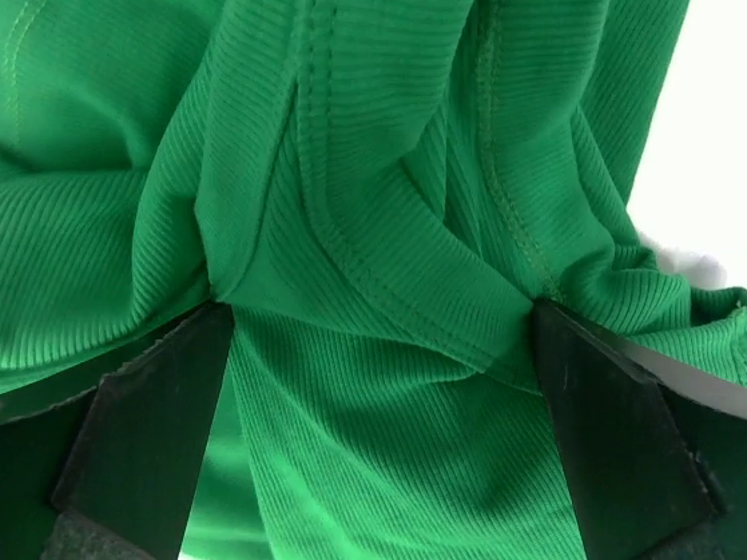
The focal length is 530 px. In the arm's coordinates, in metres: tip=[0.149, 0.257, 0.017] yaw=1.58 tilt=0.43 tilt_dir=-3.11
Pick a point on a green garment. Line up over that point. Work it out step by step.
Green garment: pixel (357, 131)
Where the gripper would land: (378, 313)
Offset right in the picture ≈ -0.001 m
Offset up in the picture ≈ 0.059 m
Picture right, in the arm's axes = (cos(yaw), sin(yaw)) = (cos(1.58), sin(1.58)) = (-0.009, 1.000)
Picture up, in the arm's axes = (-sin(yaw), cos(yaw)) = (-1.000, -0.009)
Move = offset right · picture right + offset up · picture up = -0.001 · (-0.009, 1.000) + 0.059 · (-1.000, -0.009) = (-0.059, -0.002) m
Goal = tip + move = (0.149, 0.257) + (-0.059, -0.002) = (0.090, 0.255) m
Distance to move = √((-0.059)² + (-0.002)²) = 0.059 m
Lined up before the move (within 0.02 m)? 0.059 ≥ 0.02, so no
